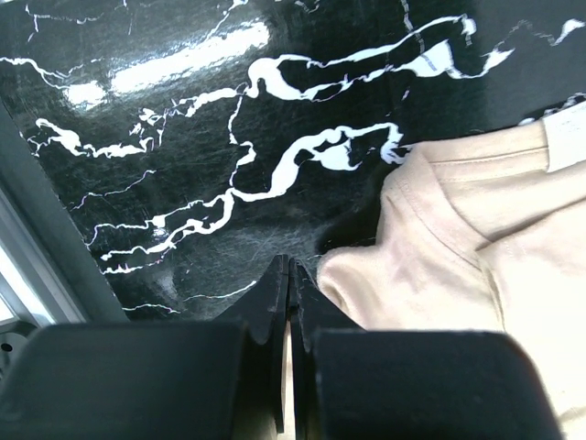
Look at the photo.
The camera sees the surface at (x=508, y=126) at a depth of 177 mm.
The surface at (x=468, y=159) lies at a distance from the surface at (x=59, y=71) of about 198 mm.
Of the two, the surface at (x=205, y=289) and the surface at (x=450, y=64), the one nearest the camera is the surface at (x=450, y=64).
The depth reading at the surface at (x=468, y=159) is 180 mm.
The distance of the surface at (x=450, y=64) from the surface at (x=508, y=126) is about 45 mm.
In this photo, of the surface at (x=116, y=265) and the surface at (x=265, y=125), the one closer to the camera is the surface at (x=265, y=125).
